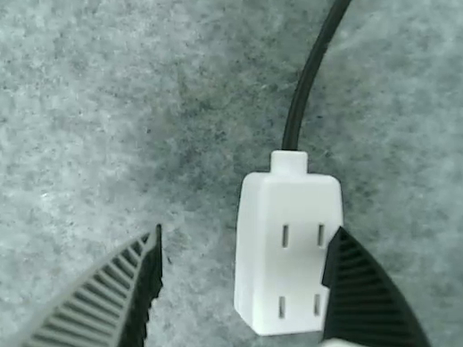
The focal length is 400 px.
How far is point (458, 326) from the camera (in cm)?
13.9
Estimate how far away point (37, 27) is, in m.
0.143
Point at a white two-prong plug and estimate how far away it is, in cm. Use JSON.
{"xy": [289, 220], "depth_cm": 11.9}
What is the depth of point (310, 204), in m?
0.120
